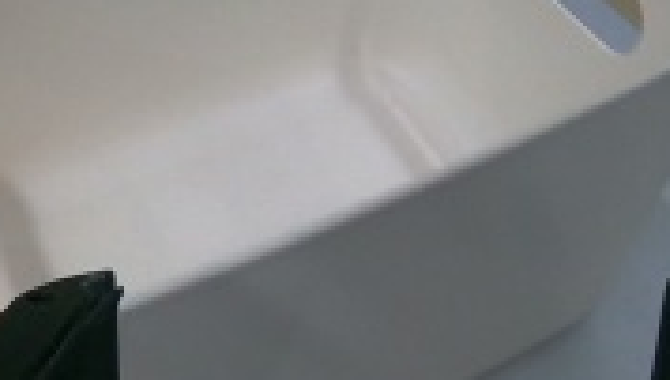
Question: 100 millimetres: is pixel (246, 366) farther than that from the camera?
Answer: yes

Question: How far back from the lens is pixel (348, 148) (millimetres)?
Answer: about 362 millimetres

Question: Please determine how far apart pixel (246, 366) and pixel (532, 167) are. Answer in millimetres.
Answer: about 78 millimetres

Question: How far is pixel (566, 62) from me, looking through this camera (millimetres)?
Answer: about 297 millimetres

